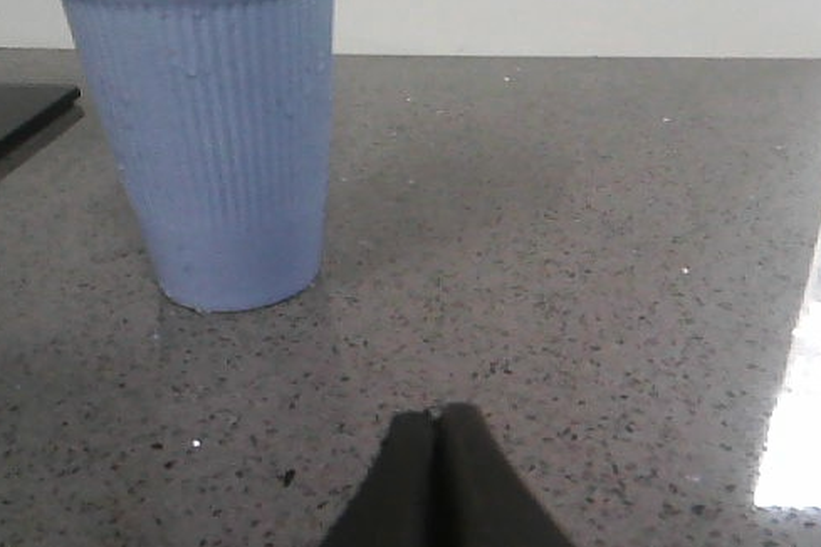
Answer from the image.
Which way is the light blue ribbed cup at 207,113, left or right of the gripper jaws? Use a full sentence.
The lateral correction needed for the light blue ribbed cup at 207,113 is to the left.
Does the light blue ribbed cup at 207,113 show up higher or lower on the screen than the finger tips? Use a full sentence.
The light blue ribbed cup at 207,113 is higher in the 2D image.
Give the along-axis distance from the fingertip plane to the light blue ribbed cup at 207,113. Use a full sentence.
The remaining forward travel before the fingers are even with the light blue ribbed cup at 207,113 is 0.131 m.
